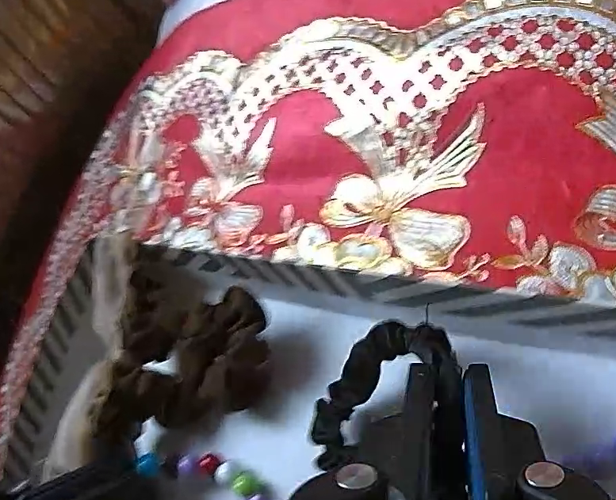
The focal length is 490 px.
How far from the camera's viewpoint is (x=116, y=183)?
13.82 inches

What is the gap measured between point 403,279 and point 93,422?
14.0cm

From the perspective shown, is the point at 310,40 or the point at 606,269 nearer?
the point at 606,269

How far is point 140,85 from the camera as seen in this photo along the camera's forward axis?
14.35 inches

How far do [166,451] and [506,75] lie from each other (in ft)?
0.675

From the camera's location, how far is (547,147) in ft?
0.501

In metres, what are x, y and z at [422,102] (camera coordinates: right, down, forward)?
(0.044, -0.059, 0.184)

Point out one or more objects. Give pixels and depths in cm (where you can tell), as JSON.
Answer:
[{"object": "bead bracelet", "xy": [229, 475]}, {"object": "black scrunchie", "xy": [356, 392], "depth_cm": 13.9}]

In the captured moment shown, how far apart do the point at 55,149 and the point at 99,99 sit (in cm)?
8.0

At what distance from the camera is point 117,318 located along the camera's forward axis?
8.11 inches

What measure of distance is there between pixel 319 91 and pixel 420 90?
55 mm

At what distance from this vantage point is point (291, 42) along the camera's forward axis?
0.244m

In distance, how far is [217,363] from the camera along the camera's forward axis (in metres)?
0.172

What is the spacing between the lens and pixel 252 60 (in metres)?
0.262

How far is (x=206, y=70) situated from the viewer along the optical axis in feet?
0.960

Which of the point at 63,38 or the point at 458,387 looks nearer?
the point at 458,387

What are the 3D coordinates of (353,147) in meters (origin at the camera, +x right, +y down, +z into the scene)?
(0.019, -0.043, 0.204)

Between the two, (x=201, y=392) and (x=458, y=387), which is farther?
(x=201, y=392)
